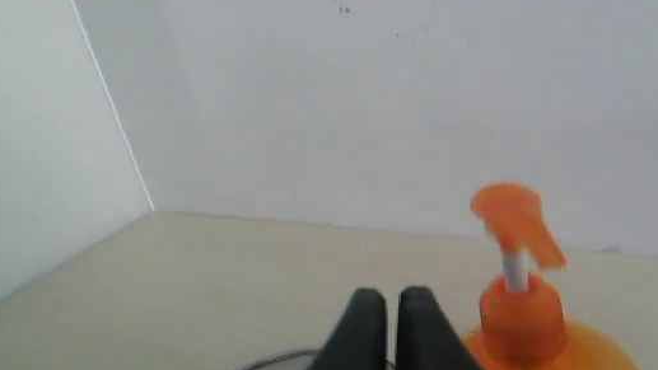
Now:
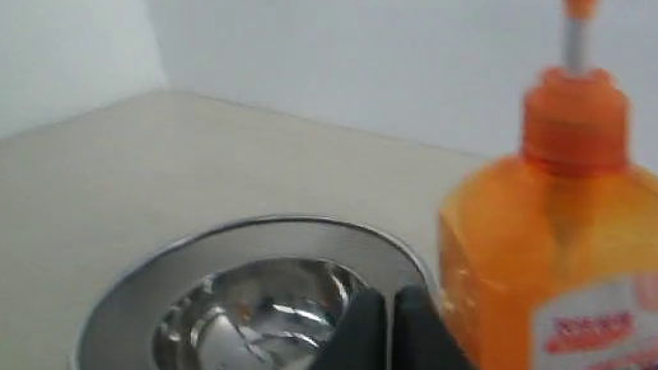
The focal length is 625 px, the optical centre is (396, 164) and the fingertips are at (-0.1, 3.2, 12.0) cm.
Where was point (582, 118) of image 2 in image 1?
[527, 324]
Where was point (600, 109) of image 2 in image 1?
[540, 314]
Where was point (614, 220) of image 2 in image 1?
out of view
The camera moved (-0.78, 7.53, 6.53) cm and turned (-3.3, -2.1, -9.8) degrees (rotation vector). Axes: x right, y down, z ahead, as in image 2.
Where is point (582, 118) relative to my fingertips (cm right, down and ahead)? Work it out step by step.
Same point in image 1: (527, 324)
Lens distortion: small
Without the rotation = (527, 324) rotated by (3.3, 2.1, 9.8) degrees = (523, 309)
Shift in y = 309 - 118 = 191 px
Pixels from centre = 309 - 164 = 145 px
Depth = (focal length * move down - pixels from centre * move ahead) / shift = (625 * 7.53 - 145 * 6.53) / 191 = (4706.25 - 946.85) / 191 = 3759.4 / 191 = 19.7 cm
Right of the camera = (x - centre x) * depth / focal length = (582 - 396) * 19.7 / 625 = 5.9 cm
Down from the camera = (y - centre y) * depth / focal length = (118 - 164) * 19.7 / 625 = -1.4 cm
Offset = (right, down, depth) - fingertips = (5.9, -1.4, 19.7) - (-0.1, 3.2, 12.0) = (6.0, -4.6, 7.7) cm
Would the fingertips close on that exact spot? no
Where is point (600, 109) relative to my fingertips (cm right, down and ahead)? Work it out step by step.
Same point in image 1: (540, 314)
Lens distortion: small
Without the rotation = (540, 314) rotated by (3.3, 2.1, 9.8) degrees = (538, 302)
Shift in y = 302 - 109 = 193 px
Pixels from centre = 302 - 164 = 138 px
Depth = (focal length * move down - pixels from centre * move ahead) / shift = (625 * 7.53 - 138 * 6.53) / 193 = (4706.25 - 901.14) / 193 = 3805.11 / 193 = 19.7 cm
Right of the camera = (x - centre x) * depth / focal length = (600 - 396) * 19.7 / 625 = 6.4 cm
Down from the camera = (y - centre y) * depth / focal length = (109 - 164) * 19.7 / 625 = -1.7 cm
Offset = (right, down, depth) - fingertips = (6.4, -1.7, 19.7) - (-0.1, 3.2, 12.0) = (6.5, -4.9, 7.7) cm
Would the fingertips close on that exact spot? no
